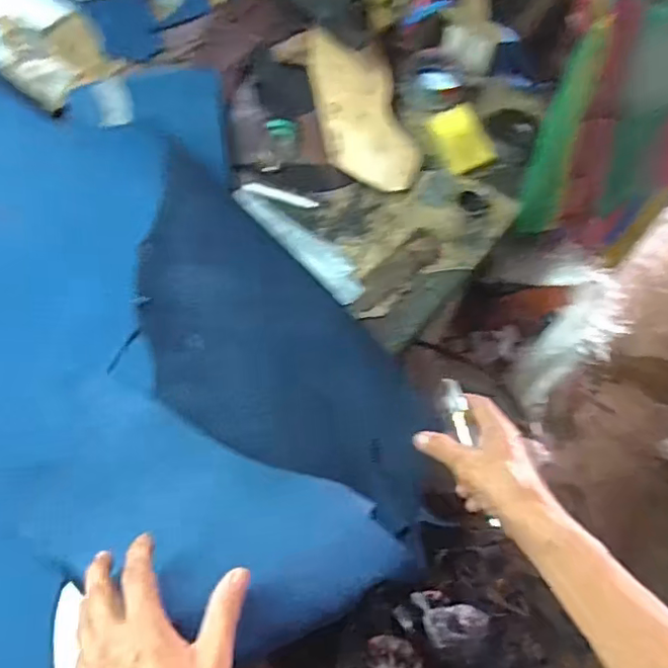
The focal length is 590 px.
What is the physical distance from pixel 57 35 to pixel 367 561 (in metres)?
0.840

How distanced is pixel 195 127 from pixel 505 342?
546 millimetres

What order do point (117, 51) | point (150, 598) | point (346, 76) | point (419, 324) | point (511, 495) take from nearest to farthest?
point (150, 598)
point (511, 495)
point (419, 324)
point (346, 76)
point (117, 51)

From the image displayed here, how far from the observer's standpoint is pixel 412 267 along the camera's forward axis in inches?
27.25

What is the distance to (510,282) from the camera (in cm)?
87.5

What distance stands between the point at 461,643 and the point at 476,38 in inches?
43.89

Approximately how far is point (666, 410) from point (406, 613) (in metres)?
0.797

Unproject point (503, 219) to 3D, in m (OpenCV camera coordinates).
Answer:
(0.205, -0.139, 0.717)

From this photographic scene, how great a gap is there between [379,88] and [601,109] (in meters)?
0.273

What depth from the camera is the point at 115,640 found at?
1.213 ft

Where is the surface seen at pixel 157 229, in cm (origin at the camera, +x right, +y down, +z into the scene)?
(-16.7, -9.9, 56.1)

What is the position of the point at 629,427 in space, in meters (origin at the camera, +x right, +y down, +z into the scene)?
(0.726, 0.230, 1.457)

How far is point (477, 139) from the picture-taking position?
29.84 inches

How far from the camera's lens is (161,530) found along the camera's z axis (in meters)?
0.511

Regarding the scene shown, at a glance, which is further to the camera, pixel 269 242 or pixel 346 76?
pixel 346 76

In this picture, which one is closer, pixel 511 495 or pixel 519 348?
pixel 511 495

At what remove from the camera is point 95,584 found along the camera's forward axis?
1.332 feet

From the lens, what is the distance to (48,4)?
88.1 centimetres

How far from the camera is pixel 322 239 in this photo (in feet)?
2.361

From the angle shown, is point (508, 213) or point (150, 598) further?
point (508, 213)

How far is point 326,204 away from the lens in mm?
740

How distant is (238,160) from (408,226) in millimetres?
235

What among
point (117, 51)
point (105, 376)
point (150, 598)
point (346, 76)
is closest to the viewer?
point (150, 598)
